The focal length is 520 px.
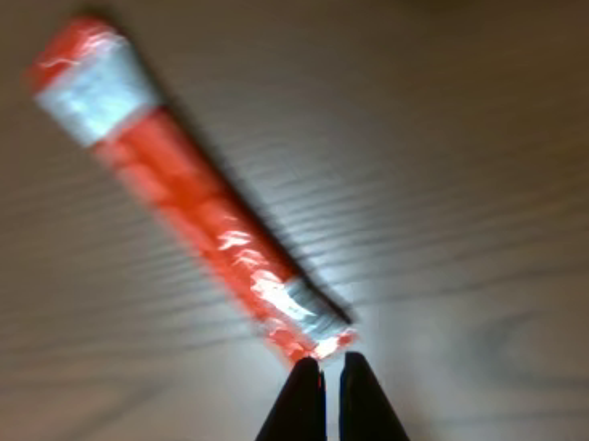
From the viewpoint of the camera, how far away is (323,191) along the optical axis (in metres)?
0.198

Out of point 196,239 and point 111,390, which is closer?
point 196,239

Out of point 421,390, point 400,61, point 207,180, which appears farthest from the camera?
point 421,390

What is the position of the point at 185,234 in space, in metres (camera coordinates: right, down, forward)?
(-0.043, 0.006, 0.209)

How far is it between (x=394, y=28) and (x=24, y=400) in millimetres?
237

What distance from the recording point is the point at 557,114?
6.96 inches

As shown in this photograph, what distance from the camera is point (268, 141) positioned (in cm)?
19.2

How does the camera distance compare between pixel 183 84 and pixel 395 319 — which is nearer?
pixel 183 84

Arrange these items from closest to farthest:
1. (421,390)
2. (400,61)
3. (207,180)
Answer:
1. (400,61)
2. (207,180)
3. (421,390)

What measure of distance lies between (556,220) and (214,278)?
13.7 centimetres

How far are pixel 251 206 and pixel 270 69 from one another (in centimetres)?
5.3

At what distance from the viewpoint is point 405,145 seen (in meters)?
0.187

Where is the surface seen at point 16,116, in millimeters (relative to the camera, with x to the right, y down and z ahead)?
(-104, -39, 199)

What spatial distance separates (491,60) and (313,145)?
68 millimetres

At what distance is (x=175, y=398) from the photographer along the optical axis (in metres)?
0.247

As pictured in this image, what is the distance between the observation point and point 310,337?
0.718ft

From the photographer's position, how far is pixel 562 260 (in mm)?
199

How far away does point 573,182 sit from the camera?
0.610 ft

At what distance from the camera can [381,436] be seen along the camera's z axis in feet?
0.221

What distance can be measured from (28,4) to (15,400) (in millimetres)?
183

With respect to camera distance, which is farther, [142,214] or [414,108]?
[142,214]

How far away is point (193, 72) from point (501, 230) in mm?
129

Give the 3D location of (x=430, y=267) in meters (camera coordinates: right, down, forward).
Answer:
(0.055, 0.019, 0.206)
